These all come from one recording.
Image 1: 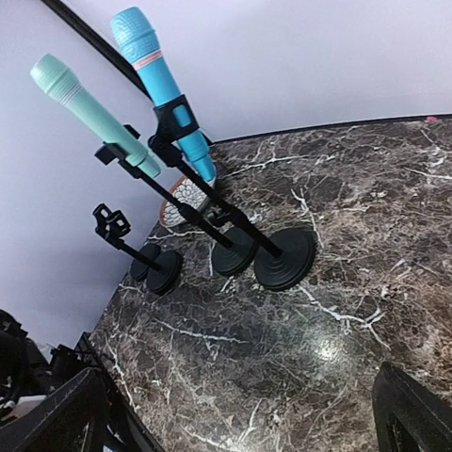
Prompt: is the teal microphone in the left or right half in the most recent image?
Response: left

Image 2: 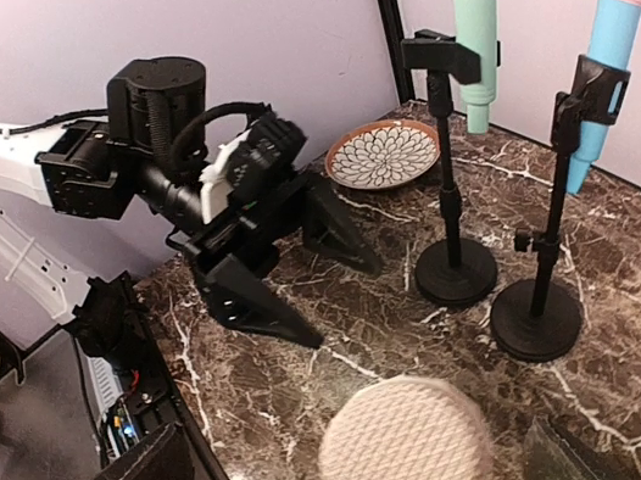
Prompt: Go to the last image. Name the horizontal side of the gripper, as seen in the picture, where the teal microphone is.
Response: right

